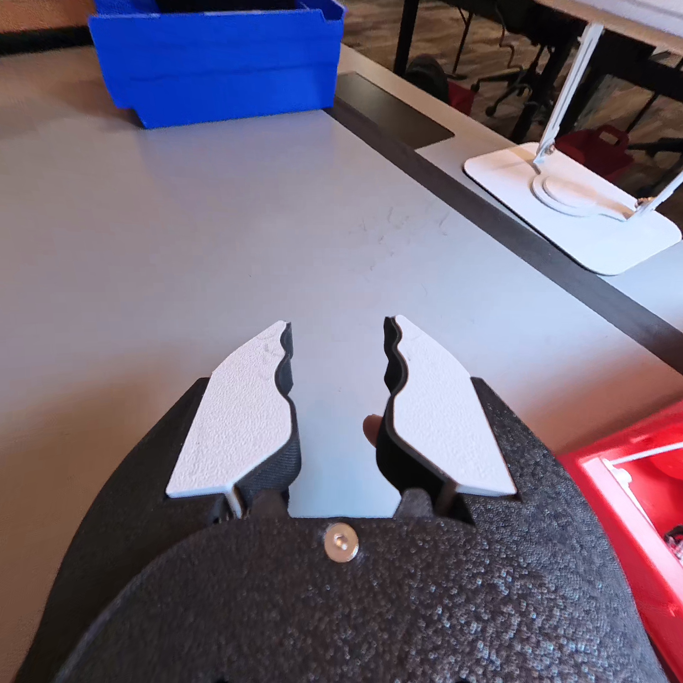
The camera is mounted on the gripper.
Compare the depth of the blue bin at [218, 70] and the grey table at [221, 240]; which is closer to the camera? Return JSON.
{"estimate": "grey table"}
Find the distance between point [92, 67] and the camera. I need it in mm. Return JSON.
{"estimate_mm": 454}
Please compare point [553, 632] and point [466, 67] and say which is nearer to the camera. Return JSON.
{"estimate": "point [553, 632]"}
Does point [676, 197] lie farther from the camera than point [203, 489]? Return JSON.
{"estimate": true}
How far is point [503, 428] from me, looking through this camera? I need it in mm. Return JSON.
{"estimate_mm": 75}
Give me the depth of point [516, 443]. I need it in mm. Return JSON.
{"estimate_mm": 71}
